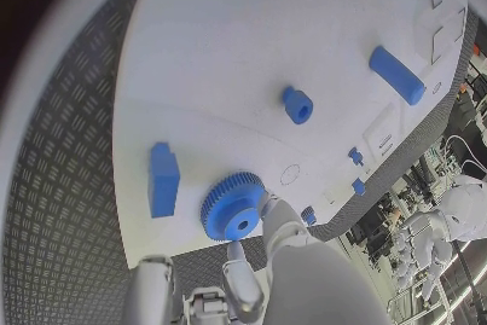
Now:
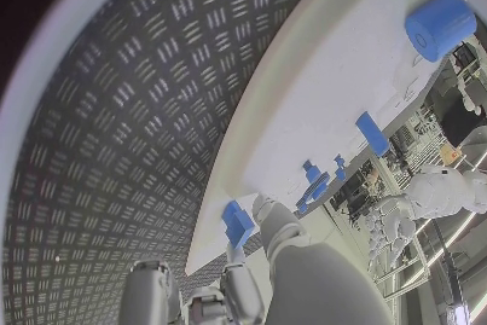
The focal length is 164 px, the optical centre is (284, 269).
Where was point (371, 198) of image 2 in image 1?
[392, 239]
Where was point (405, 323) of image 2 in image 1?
out of view
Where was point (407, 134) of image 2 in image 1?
[429, 174]
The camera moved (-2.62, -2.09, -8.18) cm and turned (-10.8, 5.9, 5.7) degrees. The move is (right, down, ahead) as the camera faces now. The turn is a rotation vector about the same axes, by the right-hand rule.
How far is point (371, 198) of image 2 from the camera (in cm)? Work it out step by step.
Match in image 1: (392, 239)
Lens distortion: too large to triangulate
Depth ≈ 169.8 cm
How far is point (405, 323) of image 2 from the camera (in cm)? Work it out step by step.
Match in image 1: out of view, so can't triangulate
Depth ≈ 246.6 cm
